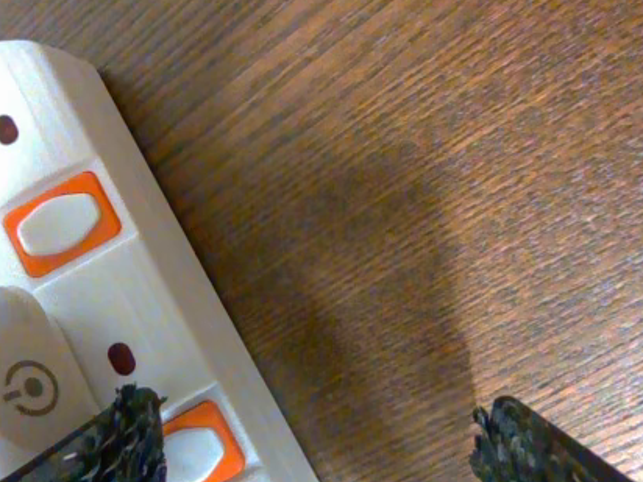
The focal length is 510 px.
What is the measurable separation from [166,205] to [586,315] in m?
0.10

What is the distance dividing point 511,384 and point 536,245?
30 mm

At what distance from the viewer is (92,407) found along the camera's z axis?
0.10 meters

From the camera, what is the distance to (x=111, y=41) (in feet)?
0.43

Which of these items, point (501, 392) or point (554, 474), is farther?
point (501, 392)

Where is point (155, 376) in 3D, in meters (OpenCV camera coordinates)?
(-0.033, 0.027, 0.103)

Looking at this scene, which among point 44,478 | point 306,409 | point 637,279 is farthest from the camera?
point 306,409

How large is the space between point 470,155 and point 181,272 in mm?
67

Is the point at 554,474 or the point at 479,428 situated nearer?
the point at 554,474

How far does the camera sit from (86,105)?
0.12m

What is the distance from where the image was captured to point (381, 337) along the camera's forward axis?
0.12m

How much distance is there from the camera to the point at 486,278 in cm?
10.8

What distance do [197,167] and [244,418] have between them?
2.39 inches

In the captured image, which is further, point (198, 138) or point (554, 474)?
point (198, 138)

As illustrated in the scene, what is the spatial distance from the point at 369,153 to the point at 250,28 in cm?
4.3

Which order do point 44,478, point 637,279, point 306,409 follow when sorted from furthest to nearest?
point 306,409 → point 637,279 → point 44,478

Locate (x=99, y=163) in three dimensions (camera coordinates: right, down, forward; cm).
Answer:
(-4.7, -1.6, 10.7)

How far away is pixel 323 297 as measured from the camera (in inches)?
4.65

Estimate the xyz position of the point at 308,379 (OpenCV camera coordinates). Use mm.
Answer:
(-3, 33, 120)

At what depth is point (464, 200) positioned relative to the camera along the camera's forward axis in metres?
0.11

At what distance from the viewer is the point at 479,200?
108mm

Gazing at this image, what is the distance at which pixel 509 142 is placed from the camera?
105 millimetres
